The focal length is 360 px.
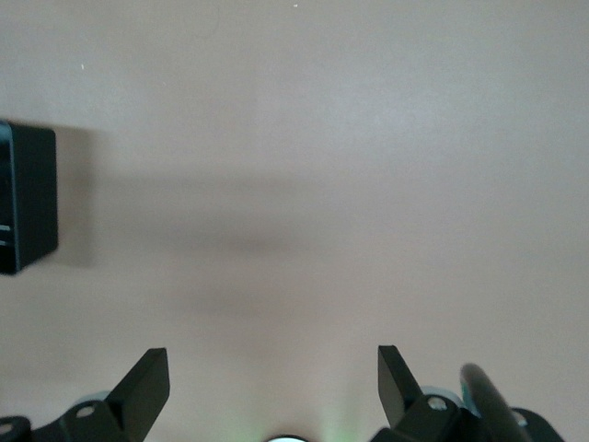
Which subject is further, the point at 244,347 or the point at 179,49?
the point at 244,347

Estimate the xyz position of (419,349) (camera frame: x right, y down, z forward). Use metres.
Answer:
(0.226, 0.235, 0.656)

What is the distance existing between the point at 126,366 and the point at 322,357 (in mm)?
395

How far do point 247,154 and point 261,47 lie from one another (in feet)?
0.551

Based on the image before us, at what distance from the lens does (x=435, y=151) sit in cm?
57.4

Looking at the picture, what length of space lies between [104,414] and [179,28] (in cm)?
59.7

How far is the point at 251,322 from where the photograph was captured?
66.9 cm

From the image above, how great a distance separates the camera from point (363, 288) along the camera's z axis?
0.637 metres

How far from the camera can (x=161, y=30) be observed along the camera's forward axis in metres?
0.561

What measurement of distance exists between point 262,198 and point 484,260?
1.298ft

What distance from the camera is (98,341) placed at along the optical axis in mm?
704

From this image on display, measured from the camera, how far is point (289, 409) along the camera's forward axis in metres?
0.707

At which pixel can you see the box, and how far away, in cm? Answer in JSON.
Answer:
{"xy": [28, 198], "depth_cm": 54.9}

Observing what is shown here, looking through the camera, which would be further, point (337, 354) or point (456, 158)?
point (337, 354)

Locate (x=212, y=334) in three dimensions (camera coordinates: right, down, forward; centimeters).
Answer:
(-16.2, 21.5, 68.1)

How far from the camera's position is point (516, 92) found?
21.43 inches

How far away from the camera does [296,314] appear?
65.8cm

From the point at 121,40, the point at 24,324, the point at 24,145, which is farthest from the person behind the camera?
the point at 24,324
